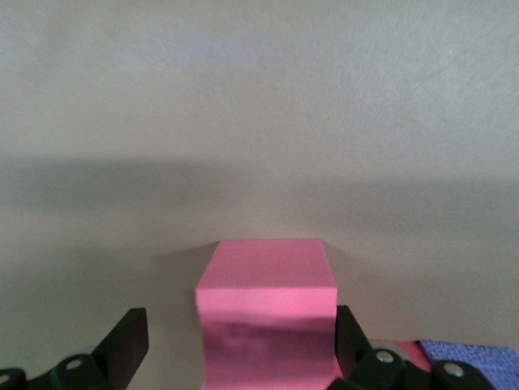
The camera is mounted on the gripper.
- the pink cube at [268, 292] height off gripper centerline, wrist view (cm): 2.4 up
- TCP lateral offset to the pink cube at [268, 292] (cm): 1.3 to the right
